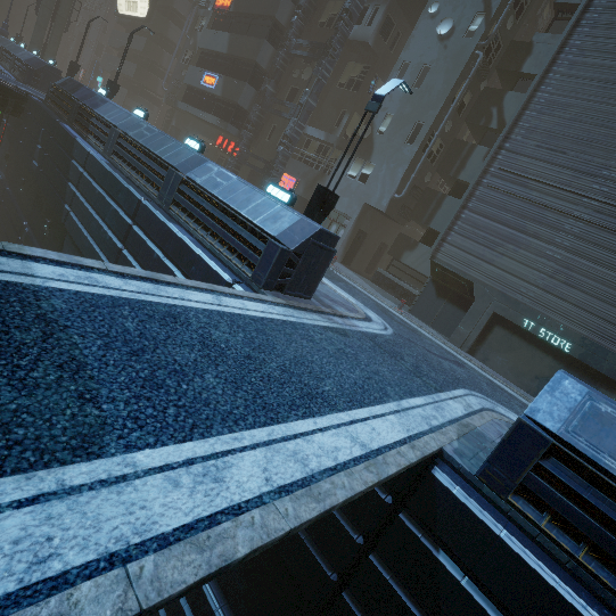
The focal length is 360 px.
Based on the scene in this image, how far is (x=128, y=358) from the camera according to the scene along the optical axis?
4.07 metres

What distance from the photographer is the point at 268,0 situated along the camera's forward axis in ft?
83.9

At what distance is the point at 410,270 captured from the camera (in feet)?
71.5

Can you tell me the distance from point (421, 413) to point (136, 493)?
5409 millimetres

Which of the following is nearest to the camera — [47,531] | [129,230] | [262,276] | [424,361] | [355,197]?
[47,531]

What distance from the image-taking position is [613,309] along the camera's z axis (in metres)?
12.9

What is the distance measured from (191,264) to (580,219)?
14.7 meters

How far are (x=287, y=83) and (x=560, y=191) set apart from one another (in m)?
21.7

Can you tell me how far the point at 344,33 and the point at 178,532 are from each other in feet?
90.1

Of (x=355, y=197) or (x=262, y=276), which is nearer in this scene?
(x=262, y=276)

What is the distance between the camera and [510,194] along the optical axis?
1571 cm

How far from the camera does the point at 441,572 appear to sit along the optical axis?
530cm

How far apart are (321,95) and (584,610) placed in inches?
1172

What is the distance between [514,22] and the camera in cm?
1983

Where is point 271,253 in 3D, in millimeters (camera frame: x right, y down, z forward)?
(-876, -1336, 8996)

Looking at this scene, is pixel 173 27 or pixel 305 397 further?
pixel 173 27

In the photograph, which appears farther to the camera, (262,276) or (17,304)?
(262,276)

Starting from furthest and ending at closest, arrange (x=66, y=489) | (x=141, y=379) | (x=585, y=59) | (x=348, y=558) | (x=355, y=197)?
1. (x=355, y=197)
2. (x=585, y=59)
3. (x=348, y=558)
4. (x=141, y=379)
5. (x=66, y=489)

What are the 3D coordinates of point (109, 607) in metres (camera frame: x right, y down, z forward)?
(-1.06, 1.61, 2.00)

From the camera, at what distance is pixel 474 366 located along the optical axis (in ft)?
46.9

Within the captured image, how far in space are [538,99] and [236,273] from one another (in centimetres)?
1536

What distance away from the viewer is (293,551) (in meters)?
7.00

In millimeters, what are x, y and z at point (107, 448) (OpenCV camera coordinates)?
(-1558, 1096, 2915)
